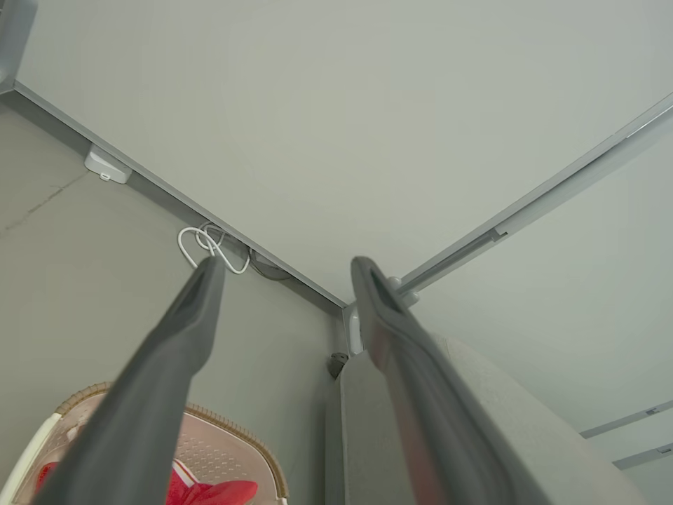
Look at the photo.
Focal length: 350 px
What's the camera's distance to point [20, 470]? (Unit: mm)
237 millimetres

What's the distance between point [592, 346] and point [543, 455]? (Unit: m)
0.700 metres

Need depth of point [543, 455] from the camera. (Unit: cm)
53.8 centimetres

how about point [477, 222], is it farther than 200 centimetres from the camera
No

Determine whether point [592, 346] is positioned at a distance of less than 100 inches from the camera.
Yes

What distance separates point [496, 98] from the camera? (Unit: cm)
64.2 centimetres

